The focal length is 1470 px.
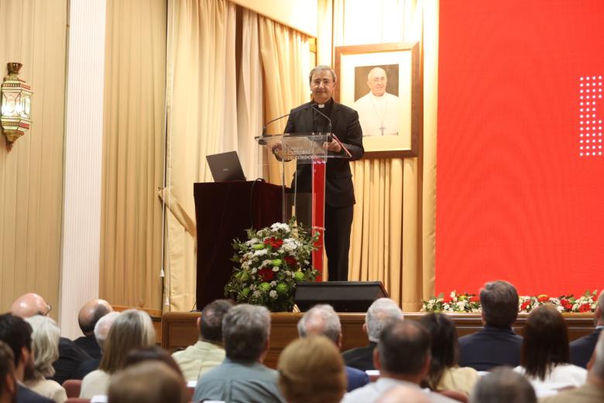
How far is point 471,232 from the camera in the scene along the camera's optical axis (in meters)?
15.1

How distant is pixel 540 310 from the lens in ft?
19.5

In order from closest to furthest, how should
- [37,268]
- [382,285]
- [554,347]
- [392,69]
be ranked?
1. [554,347]
2. [382,285]
3. [37,268]
4. [392,69]

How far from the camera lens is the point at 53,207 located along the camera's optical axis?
11816 mm

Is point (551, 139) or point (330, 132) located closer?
point (330, 132)

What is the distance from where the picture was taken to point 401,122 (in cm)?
1600

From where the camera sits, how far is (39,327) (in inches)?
238

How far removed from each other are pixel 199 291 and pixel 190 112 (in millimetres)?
4066

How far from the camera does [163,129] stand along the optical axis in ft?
46.8

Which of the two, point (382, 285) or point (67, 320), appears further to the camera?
point (67, 320)

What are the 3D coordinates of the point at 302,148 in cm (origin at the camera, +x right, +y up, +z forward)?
(0, 36, 1005)

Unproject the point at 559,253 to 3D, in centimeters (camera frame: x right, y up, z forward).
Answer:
(256, -52, 1457)

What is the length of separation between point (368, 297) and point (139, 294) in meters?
4.89

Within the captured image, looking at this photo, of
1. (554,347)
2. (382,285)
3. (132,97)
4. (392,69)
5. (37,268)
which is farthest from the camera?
(392,69)

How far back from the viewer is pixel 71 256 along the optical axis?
1192cm

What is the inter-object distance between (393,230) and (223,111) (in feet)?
7.97

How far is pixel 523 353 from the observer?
5882 mm

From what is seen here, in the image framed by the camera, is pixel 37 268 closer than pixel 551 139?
Yes

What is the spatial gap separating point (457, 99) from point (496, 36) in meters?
0.77

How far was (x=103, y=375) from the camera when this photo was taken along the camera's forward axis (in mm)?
5834

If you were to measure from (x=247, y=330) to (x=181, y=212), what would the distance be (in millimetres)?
8672

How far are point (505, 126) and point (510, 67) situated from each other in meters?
0.62

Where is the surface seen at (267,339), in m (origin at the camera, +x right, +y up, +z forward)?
(-0.13, -0.53, 5.57)
